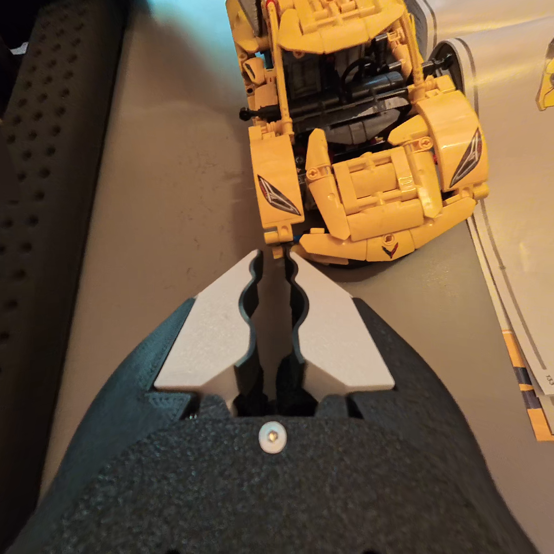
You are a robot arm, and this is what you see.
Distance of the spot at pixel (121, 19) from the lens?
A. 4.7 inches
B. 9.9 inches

B

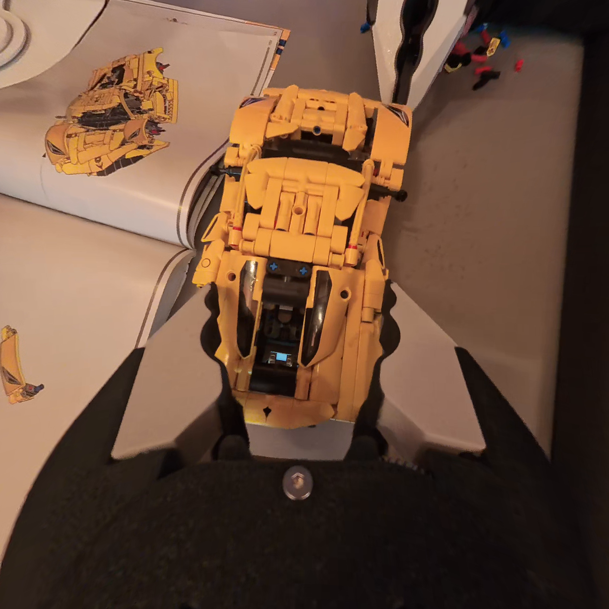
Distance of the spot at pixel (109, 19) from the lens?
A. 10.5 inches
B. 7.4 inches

A

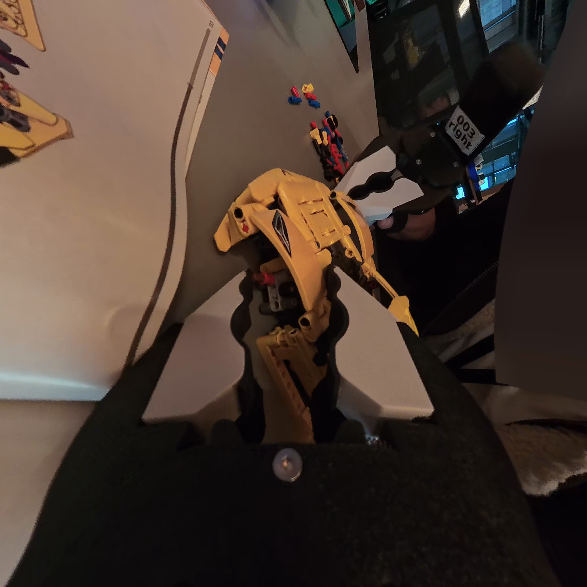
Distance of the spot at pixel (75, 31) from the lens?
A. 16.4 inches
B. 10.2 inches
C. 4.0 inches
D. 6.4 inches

C

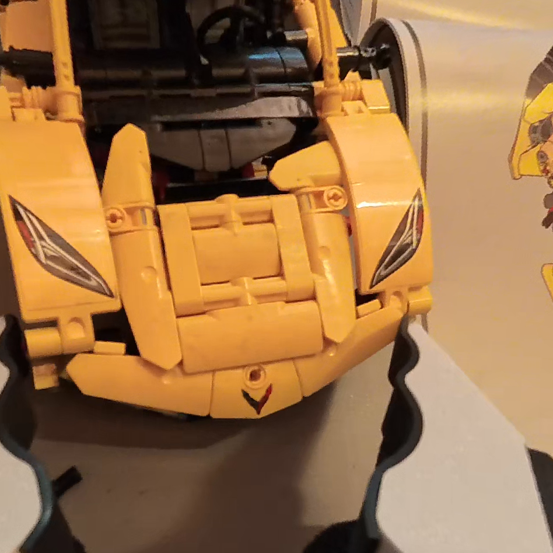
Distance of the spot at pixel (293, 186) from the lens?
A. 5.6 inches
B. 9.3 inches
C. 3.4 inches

A

